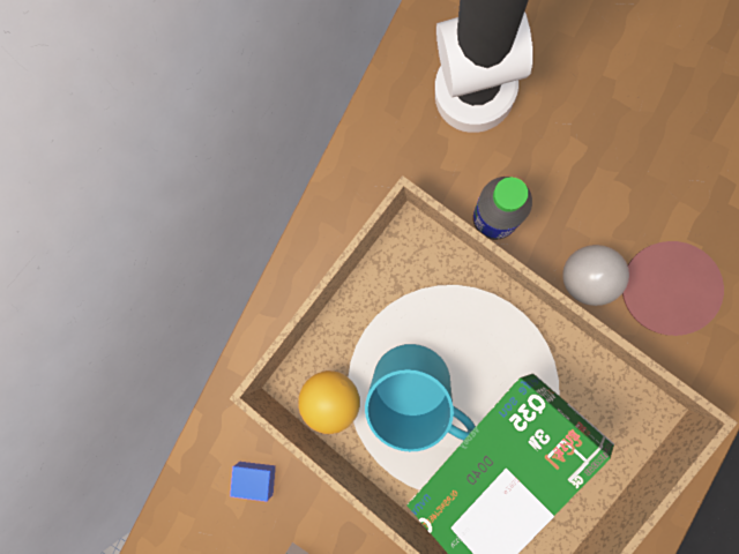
Of the mug at (412, 399) and the box at (512, 472), which has the smaller depth?
box
Of the point at (418, 447) and the point at (237, 331), which has the smaller depth?
point at (418, 447)
Of the ball at (596, 275) and the point at (325, 351), which has the smaller depth?
ball at (596, 275)
Of the point at (241, 279) and the block at (253, 480), which has the smaller depth?
block at (253, 480)
Of the point at (161, 180) and the point at (411, 238), which has the smaller depth?
point at (411, 238)
How far does the camera sit from the point at (413, 387), in centimeters? No need to be exact.
58
